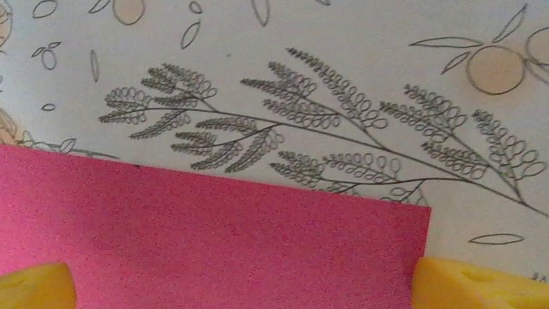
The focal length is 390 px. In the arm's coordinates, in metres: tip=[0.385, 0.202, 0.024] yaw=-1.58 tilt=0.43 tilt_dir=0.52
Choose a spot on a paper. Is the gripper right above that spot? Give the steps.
Paper: pixel (208, 274)
Where the gripper would land: (251, 263)
Offset right in the image ≈ -0.012 m
Offset up in the image ≈ -0.004 m
Image right, in the arm's axes = (cos(yaw), sin(yaw)) = (cos(-1.58), sin(-1.58)) = (-0.009, -1.000)
Image up, in the arm's axes = (-sin(yaw), cos(yaw)) = (1.000, -0.009)
Move = offset right × image right + offset up × image up = -0.012 × (-0.009, -1.000) + (-0.004) × (1.000, -0.009) = (-0.004, 0.012) m
New position = tip + move = (0.385, 0.202) + (-0.004, 0.012) = (0.381, 0.214) m
Length of the move = √((-0.004)² + 0.012²) = 0.013 m
Lined up (within 0.02 m)? 0.013 < 0.02, so yes
